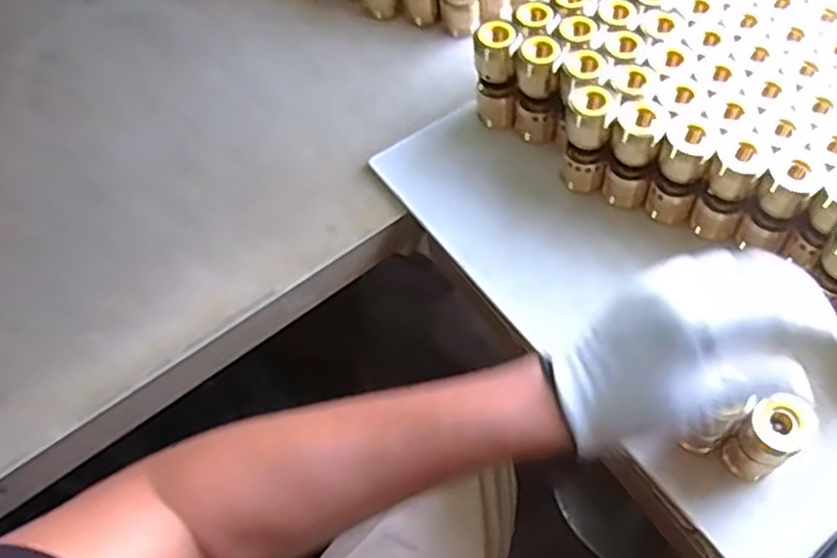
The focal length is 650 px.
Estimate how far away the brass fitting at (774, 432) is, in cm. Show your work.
Endpoints: (804, 400), (735, 476)
Actual span: about 7.4 cm
Span in the image = sqrt((804 - 735)^2 + (476 - 400)^2) = 103 px
Depth = focal length * actual span / span in the image = 650 * 7.4 / 103 = 46.7 cm
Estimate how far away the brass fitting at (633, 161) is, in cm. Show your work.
Endpoints: (643, 101), (622, 208)
Actual span: about 9.4 cm
Span in the image = sqrt((643 - 622)^2 + (208 - 101)^2) = 109 px
Depth = focal length * actual span / span in the image = 650 * 9.4 / 109 = 56.1 cm
